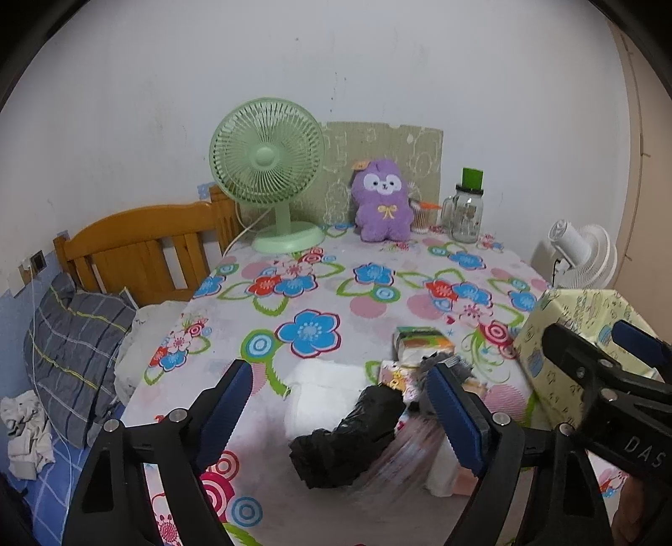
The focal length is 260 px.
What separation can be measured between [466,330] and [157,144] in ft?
2.907

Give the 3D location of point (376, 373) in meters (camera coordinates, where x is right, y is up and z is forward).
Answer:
(0.042, -0.087, 0.272)

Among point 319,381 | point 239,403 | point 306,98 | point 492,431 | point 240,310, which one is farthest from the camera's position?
point 306,98

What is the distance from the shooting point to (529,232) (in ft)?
2.344

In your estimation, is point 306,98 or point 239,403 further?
point 306,98

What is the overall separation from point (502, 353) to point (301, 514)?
29.2 centimetres

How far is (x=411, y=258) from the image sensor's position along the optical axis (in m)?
0.510

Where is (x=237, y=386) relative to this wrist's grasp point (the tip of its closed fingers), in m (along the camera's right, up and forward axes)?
(-0.040, -0.002, -0.038)

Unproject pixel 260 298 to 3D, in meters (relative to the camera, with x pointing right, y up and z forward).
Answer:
(-0.124, -0.008, 0.398)

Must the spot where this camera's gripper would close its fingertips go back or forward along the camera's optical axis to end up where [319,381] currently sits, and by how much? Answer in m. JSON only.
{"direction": "forward", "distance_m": 0.102}

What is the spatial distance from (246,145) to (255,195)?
100mm

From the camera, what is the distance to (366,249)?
1.805 ft

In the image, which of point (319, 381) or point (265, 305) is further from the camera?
point (265, 305)

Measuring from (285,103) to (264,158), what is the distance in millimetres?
111

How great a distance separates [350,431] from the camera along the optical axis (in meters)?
0.166

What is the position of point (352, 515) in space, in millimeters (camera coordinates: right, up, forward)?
(11, -171, 145)

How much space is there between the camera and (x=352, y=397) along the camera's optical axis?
223 mm

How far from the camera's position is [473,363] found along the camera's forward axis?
0.896 feet

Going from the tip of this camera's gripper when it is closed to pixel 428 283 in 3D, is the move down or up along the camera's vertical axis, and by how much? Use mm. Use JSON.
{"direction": "up", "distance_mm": 52}

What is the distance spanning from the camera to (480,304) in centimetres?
37.0

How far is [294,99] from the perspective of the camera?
0.513 m

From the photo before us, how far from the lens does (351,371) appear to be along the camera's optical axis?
9.87 inches

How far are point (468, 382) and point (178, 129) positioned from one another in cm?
83.7

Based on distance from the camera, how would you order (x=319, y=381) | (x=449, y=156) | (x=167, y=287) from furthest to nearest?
1. (x=167, y=287)
2. (x=449, y=156)
3. (x=319, y=381)

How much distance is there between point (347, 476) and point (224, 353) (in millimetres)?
214

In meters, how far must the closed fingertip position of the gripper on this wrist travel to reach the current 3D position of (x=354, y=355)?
0.172
